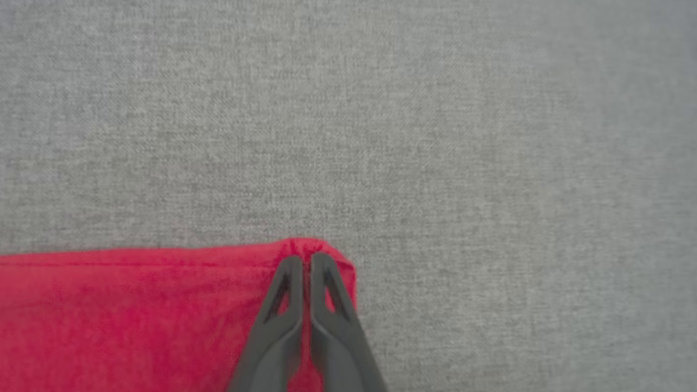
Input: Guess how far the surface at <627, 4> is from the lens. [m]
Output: It's 0.155 m away.
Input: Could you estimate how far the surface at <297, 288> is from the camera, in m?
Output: Somewhere near 0.083 m.
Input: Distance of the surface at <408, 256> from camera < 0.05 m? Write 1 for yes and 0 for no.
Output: 0
